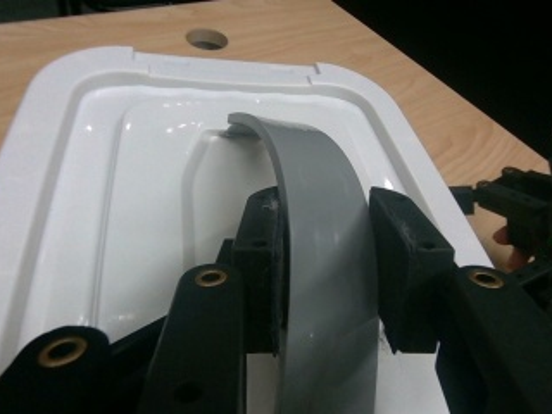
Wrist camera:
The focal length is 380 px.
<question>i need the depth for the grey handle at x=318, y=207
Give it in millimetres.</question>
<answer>84 millimetres</answer>
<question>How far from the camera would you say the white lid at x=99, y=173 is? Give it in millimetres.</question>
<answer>128 millimetres</answer>
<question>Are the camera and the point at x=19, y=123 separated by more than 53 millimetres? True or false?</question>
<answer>true</answer>
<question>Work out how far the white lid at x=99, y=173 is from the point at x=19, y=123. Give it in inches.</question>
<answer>1.2 inches</answer>
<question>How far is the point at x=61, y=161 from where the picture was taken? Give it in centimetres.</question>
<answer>12.4 centimetres</answer>
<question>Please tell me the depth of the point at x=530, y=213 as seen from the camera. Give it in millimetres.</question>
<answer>230 millimetres</answer>
